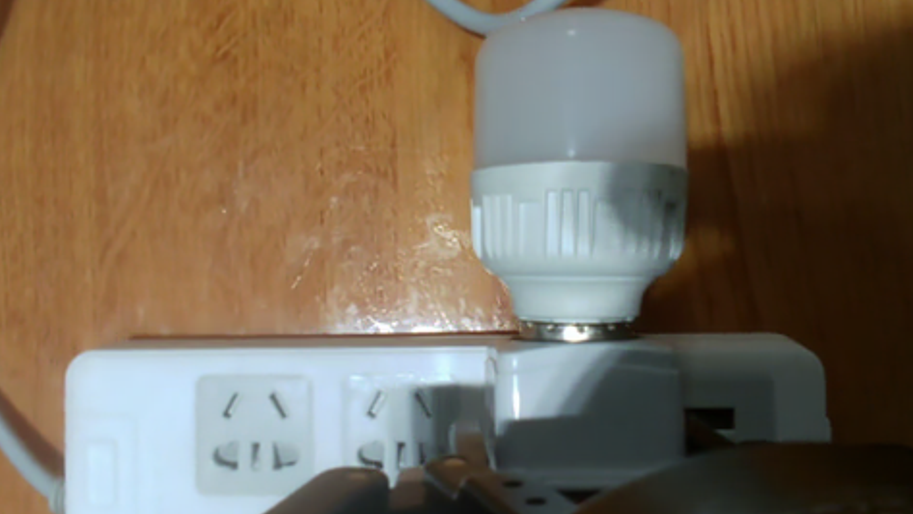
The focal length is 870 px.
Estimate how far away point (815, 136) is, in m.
0.268
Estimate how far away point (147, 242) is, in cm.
28.8
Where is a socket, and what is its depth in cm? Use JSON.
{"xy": [253, 408], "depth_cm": 24.9}
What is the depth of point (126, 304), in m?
0.288
